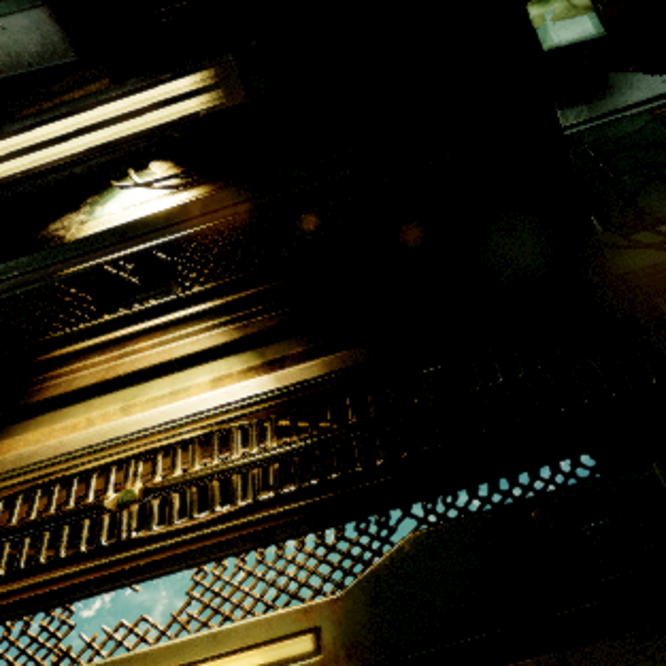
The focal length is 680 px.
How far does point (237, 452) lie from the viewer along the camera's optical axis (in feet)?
8.88

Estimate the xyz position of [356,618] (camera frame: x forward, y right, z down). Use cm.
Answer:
(217, 7, 82)

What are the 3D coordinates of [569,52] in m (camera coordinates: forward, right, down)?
(3.30, 1.22, -1.45)

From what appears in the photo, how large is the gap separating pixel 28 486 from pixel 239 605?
107 cm

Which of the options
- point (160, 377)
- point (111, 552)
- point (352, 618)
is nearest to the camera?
point (352, 618)

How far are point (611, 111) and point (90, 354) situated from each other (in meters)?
2.83

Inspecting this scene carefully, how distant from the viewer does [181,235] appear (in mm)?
3180

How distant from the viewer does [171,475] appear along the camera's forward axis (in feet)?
8.98

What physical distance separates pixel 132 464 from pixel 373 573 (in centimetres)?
112

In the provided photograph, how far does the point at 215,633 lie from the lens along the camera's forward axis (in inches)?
89.6

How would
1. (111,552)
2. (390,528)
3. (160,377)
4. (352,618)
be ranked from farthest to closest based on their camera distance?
(160,377) → (111,552) → (390,528) → (352,618)

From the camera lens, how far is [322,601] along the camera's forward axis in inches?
87.8

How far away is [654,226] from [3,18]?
324cm

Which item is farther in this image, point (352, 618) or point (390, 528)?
point (390, 528)

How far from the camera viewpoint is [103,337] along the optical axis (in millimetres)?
3267

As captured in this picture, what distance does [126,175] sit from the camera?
3.48 metres

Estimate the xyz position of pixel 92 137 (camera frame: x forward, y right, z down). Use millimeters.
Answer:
(3533, -1279, -1054)

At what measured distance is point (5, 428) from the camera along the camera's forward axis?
3.22 meters

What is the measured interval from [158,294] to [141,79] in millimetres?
3045

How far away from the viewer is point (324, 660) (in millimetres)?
2124

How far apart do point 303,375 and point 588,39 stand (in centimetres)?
221

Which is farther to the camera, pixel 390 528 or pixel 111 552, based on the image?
pixel 111 552
